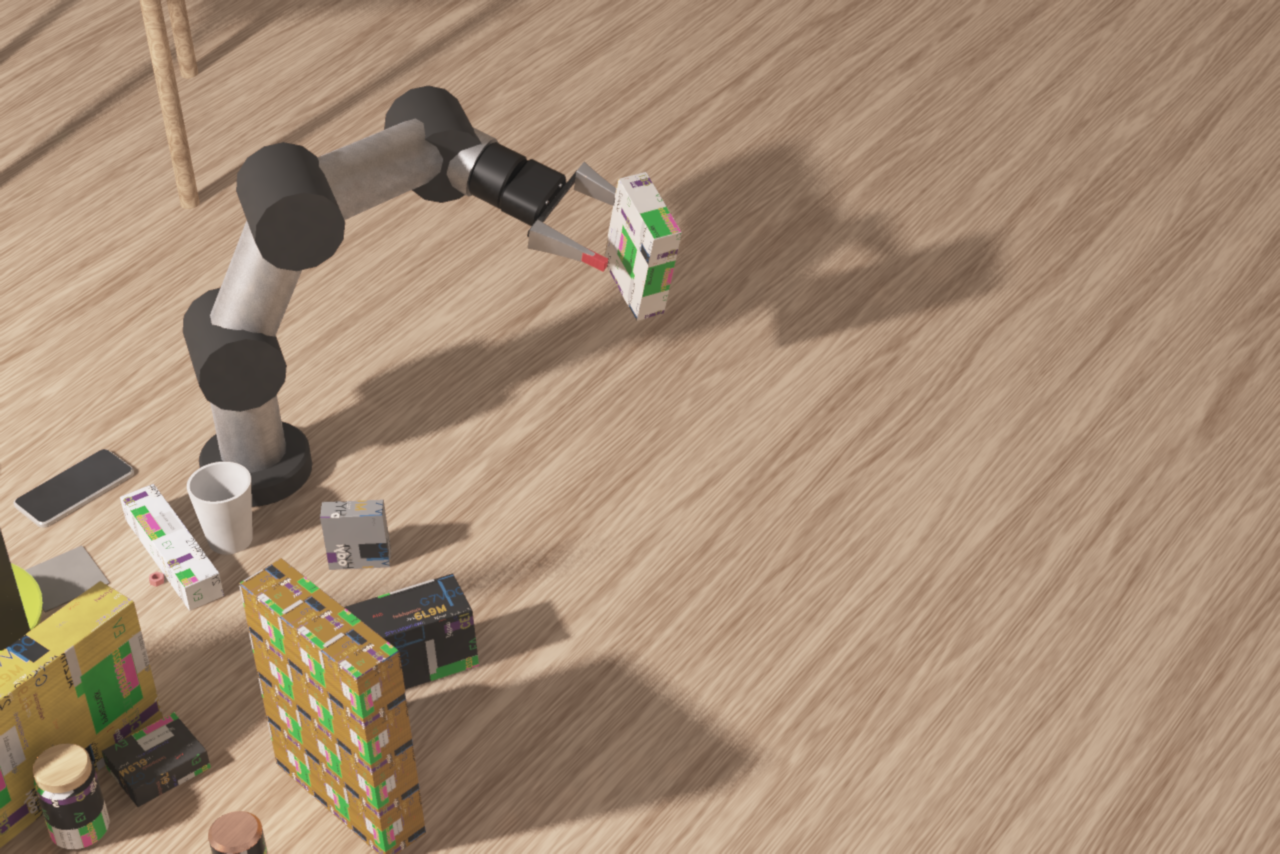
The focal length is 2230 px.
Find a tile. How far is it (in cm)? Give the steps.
Position in the image: (65, 577)
Edges: (40, 589), (95, 564)
Size in pixels = √((95 - 40)² + (589 - 564)²) = 60 px
Actual size ≈ 6.9 cm
Distance = focal length × actual size / size in pixels = 2230 × 6.9 / 60 = 256.4 cm
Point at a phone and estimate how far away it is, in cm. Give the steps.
Position in the image: (73, 488)
Edges: (26, 515), (122, 460)
Size in pixels = √((122 - 26)² + (515 - 460)²) = 111 px
Actual size ≈ 13.9 cm
Distance = focal length × actual size / size in pixels = 2230 × 13.9 / 111 = 279.3 cm
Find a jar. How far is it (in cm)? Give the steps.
Position in the image: (70, 796)
Edges: (40, 804), (100, 787)
Size in pixels = √((100 - 40)² + (804 - 787)²) = 62 px
Actual size ≈ 6.1 cm
Distance = focal length × actual size / size in pixels = 2230 × 6.1 / 62 = 219.4 cm
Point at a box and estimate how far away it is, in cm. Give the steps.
Position in the image: (156, 759)
Edges: (117, 780), (195, 737)
Size in pixels = √((195 - 117)² + (780 - 737)²) = 89 px
Actual size ≈ 9.4 cm
Distance = focal length × actual size / size in pixels = 2230 × 9.4 / 89 = 235.5 cm
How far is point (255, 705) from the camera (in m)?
2.489
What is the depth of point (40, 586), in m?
2.648
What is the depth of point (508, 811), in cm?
235.7
